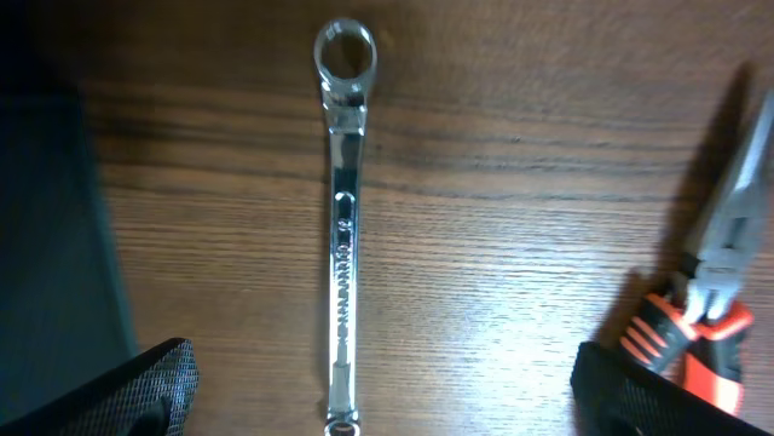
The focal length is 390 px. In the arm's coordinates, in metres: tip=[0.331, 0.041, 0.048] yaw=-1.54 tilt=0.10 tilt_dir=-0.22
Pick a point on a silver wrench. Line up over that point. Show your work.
Silver wrench: at (345, 91)
Spot straight below the gripper: (380, 259)
Offset right in the image ≈ -0.010 m
Offset up in the image ≈ 0.060 m
Image right, in the arm's axes = (cos(yaw), sin(yaw)) = (cos(-1.54), sin(-1.54)) = (0.031, -1.000)
Image up, in the arm's axes = (-sin(yaw), cos(yaw)) = (1.000, 0.031)
Move = offset right · image right + offset up · image up = -0.010 · (0.031, -1.000) + 0.060 · (1.000, 0.031) = (0.060, 0.012) m
Goal = tip + move = (0.331, 0.041) + (0.060, 0.012) = (0.391, 0.053) m
Length of the move = √(0.060² + 0.012²) = 0.061 m
Lined up before the move (within 0.02 m)? 0.061 ≥ 0.02, so no
